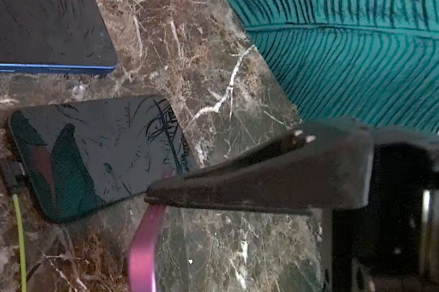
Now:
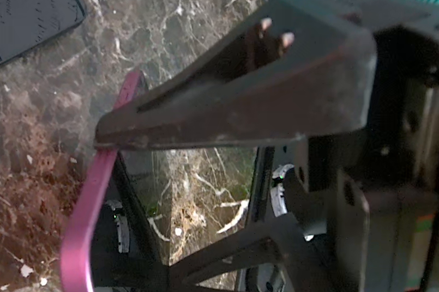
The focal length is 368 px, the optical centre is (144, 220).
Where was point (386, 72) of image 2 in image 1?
moved
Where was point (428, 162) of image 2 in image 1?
moved
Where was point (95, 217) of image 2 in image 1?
moved
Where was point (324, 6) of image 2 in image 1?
moved
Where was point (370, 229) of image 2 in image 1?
moved
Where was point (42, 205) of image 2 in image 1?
out of view
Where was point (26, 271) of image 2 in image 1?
out of view
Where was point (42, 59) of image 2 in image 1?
hidden
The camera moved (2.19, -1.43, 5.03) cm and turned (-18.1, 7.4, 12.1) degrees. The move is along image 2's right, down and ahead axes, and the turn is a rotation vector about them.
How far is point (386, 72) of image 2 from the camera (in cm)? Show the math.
In image 1: it moved, so can't triangulate
Estimated depth ≈ 10.1 cm
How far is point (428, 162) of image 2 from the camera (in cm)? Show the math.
In image 1: it moved, so can't triangulate
Estimated depth ≈ 10.1 cm
